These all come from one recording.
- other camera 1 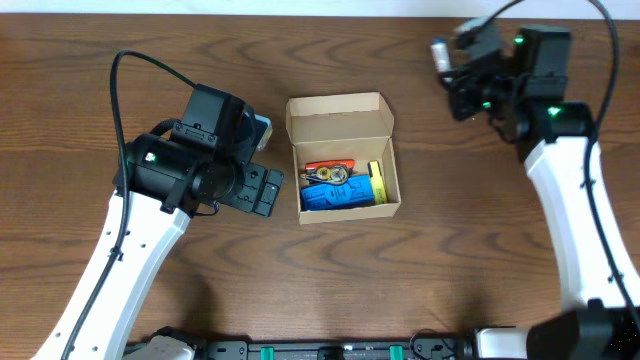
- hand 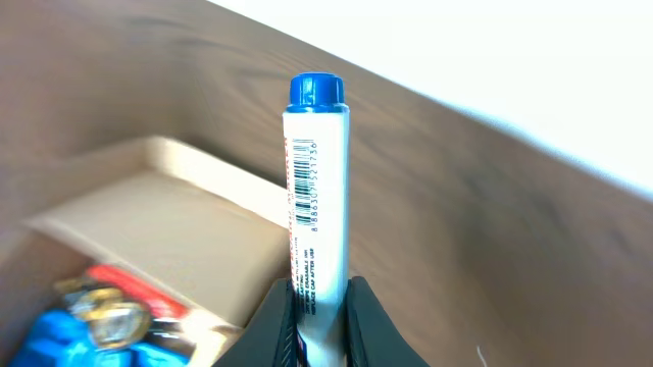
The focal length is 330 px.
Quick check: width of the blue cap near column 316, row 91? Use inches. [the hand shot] Around 0.4 inches.
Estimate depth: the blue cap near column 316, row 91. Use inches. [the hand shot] Around 2.7 inches.
